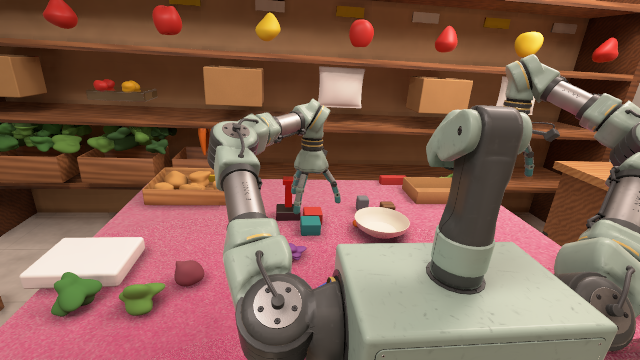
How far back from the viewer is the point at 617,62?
9.149 feet

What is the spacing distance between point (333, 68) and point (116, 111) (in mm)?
1759

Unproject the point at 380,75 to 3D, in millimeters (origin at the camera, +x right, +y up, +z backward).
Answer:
(562, 971, -3020)

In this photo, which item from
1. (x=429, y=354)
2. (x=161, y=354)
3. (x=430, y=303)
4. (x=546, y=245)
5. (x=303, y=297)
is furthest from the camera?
(x=546, y=245)

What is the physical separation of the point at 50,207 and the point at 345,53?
315.1cm

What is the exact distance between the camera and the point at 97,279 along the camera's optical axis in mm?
1081

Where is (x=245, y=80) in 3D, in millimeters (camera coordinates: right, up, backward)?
(-528, 705, -2302)

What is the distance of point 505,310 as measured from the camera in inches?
13.71

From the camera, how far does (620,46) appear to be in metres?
2.766

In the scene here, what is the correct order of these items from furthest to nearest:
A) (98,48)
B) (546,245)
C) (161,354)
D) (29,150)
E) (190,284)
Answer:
(29,150)
(98,48)
(546,245)
(190,284)
(161,354)

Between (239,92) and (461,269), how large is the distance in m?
2.219

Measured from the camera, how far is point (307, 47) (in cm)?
286.4

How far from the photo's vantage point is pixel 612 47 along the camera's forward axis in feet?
8.443

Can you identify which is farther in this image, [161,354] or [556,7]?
[556,7]

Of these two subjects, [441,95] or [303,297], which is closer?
[303,297]

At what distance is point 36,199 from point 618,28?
5.455m

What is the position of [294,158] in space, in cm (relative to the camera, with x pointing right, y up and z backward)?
(-25.2, 21.3, -321.6)

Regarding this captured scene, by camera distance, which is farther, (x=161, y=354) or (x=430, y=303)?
(x=161, y=354)

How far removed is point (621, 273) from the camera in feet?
1.485

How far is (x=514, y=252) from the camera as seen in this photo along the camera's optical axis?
1.509ft

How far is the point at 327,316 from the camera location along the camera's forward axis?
14.93 inches

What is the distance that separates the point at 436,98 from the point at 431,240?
139.7 centimetres

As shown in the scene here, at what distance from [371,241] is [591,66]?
3.069m
